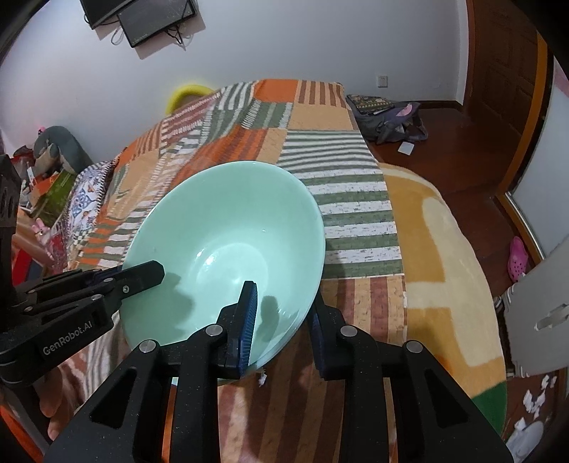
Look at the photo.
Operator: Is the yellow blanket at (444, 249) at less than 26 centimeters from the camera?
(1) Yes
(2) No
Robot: (1)
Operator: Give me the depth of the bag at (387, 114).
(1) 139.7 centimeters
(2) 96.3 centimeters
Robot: (2)
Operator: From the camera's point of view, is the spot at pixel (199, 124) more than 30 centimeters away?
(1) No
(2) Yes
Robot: (2)
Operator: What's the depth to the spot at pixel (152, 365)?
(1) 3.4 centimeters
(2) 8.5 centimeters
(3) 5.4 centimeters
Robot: (3)
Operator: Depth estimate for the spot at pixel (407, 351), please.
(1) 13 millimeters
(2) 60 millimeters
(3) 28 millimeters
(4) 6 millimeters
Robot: (2)
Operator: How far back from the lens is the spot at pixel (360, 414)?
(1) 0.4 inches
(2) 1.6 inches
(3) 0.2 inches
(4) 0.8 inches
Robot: (2)
